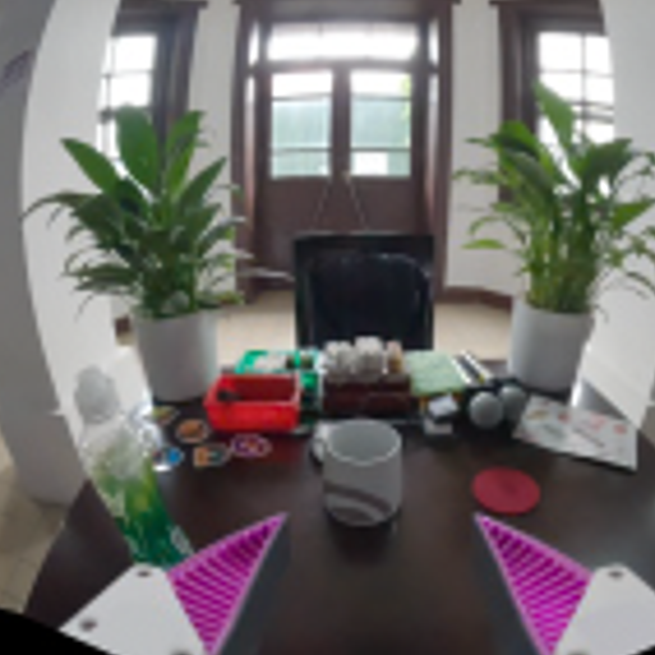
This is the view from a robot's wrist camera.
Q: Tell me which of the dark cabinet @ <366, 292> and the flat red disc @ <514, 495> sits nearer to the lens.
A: flat red disc
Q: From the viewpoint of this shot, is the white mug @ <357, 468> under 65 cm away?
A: Yes
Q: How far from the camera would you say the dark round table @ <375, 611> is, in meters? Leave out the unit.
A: 0.305
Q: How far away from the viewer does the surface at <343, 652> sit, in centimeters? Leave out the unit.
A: 26.4
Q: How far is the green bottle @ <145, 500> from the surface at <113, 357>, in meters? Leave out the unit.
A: 1.494
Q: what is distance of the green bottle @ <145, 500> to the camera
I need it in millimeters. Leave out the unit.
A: 302
